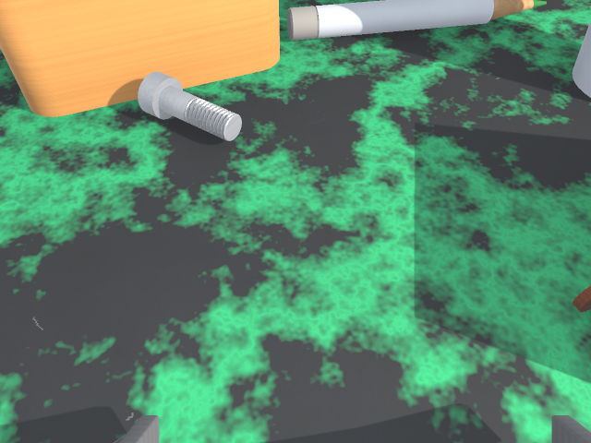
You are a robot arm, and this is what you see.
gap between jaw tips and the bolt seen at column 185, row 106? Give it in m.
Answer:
0.143
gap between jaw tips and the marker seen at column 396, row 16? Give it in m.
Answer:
0.214
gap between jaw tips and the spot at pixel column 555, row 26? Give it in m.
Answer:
0.258
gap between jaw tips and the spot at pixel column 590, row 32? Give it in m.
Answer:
0.209
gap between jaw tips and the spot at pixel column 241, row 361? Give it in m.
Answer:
0.040
